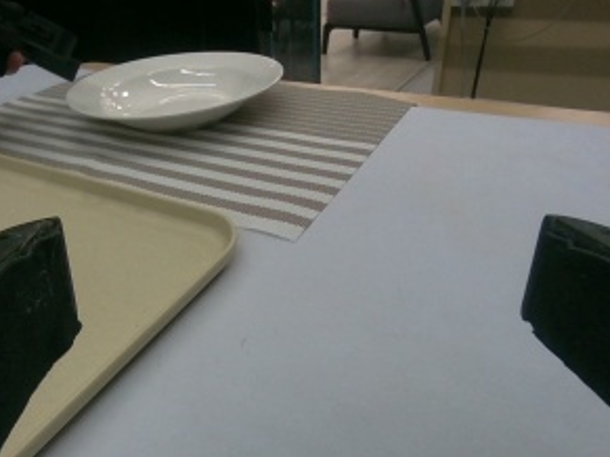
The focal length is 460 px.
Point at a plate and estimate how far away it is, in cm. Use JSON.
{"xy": [175, 91], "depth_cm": 50.8}
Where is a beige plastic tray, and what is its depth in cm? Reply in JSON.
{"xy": [149, 244], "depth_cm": 27.6}
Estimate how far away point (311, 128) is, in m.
0.419
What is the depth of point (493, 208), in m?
0.288
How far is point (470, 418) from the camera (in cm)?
17.0
